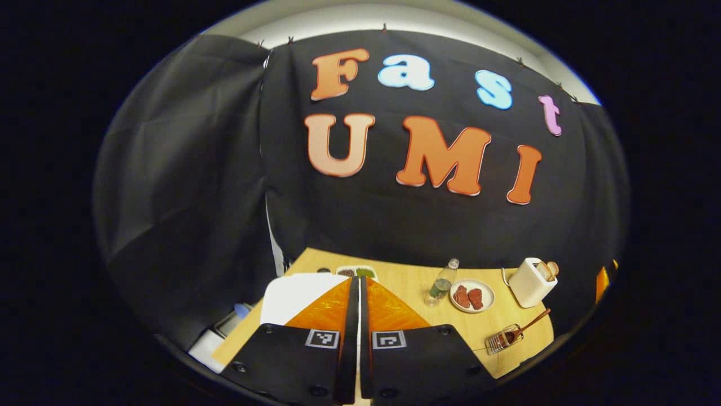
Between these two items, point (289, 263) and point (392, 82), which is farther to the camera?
point (289, 263)

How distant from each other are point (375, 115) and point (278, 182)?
0.663 meters

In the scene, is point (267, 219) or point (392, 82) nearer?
point (392, 82)

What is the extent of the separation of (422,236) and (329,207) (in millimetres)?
456

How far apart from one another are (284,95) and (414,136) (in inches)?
28.58

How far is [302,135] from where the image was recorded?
2.595 ft

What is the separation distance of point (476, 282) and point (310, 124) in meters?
1.073

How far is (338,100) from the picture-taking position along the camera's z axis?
64.6cm

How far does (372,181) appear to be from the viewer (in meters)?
0.730

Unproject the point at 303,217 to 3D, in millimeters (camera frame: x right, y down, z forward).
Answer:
(-339, 75, 1021)

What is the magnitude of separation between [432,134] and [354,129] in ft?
1.014

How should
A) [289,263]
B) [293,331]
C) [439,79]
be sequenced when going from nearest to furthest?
[293,331], [439,79], [289,263]

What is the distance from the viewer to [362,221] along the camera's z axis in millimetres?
815

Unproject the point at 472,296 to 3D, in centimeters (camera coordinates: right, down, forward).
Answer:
(40.7, 37.1, 48.3)

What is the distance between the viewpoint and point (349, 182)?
77.1 cm

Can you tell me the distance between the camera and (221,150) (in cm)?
58.6

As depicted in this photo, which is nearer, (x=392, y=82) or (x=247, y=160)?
(x=392, y=82)

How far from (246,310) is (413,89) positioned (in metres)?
1.633

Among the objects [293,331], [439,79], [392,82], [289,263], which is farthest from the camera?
[289,263]

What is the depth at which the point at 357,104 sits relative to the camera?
62.7 centimetres

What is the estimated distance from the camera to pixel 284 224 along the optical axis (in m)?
1.045

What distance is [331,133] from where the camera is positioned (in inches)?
28.32

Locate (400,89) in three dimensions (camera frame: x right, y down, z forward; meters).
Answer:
(0.151, -0.511, 0.542)
